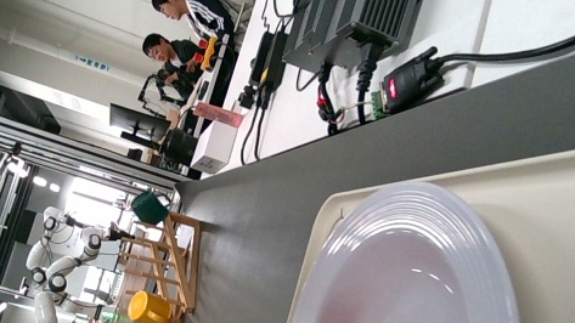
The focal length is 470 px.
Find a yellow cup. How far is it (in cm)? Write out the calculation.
Location: (150, 310)
Edge pixels: (130, 300), (169, 319)
Apparent size = √((169 - 130)² + (319 - 300)²) = 43 px
Actual size ≈ 9.9 cm
Distance = focal length × actual size / apparent size = 470 × 9.9 / 43 = 108.2 cm
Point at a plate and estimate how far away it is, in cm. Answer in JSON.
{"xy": [409, 281], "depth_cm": 31.6}
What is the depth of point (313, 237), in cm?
46.8
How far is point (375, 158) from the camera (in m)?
0.426
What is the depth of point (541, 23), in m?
0.288
